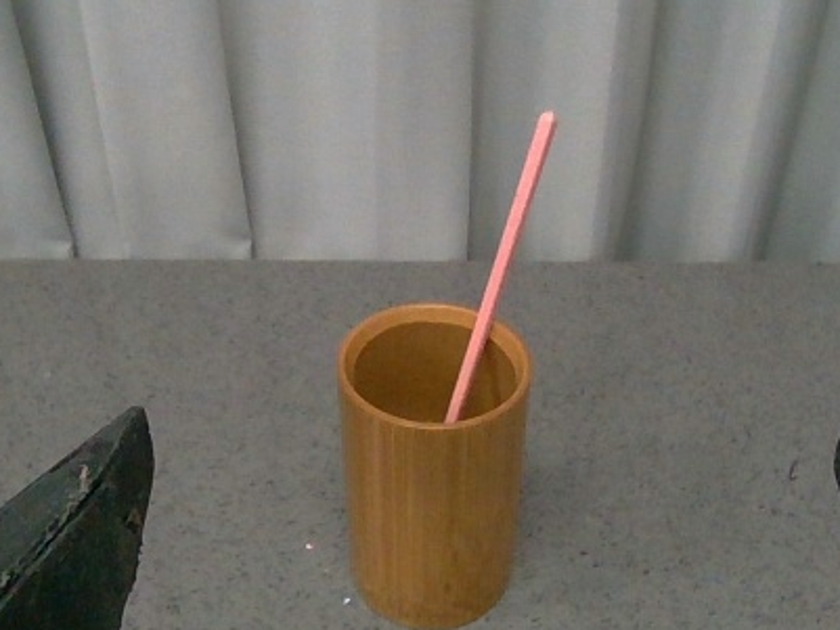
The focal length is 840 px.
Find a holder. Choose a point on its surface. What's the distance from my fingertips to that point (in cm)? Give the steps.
Where the fingertips would meet: at (474, 429), depth ~ 10.0 cm
Holder: at (432, 474), depth ~ 33.2 cm
Ahead = object depth - fingertip depth = 33.2 - 10.0 = 23.2 cm
Right of the fingertips ~ 0.2 cm
Down from the fingertips ~ 7.0 cm
Distance = sqrt(ahead**2 + right**2 + down**2) = sqrt(23.2**2 + 0.2**2 + 7.0**2) = 24.2 cm
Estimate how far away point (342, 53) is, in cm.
58.3
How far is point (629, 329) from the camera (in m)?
0.585
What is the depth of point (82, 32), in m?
0.579
